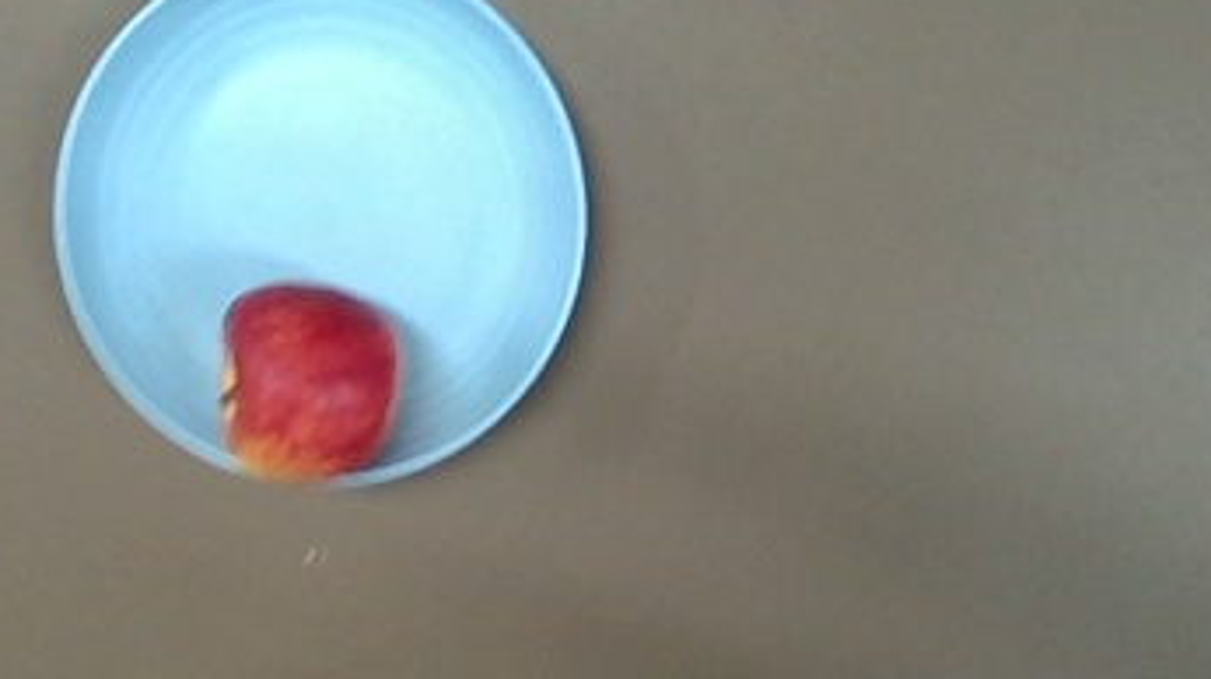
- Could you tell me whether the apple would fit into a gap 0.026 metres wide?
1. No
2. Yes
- 1
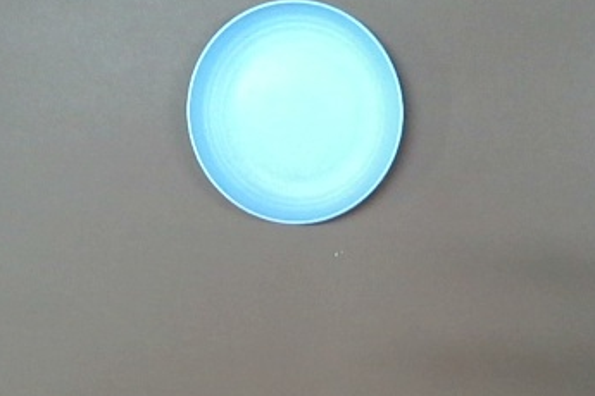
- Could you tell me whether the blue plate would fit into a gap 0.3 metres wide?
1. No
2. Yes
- 2
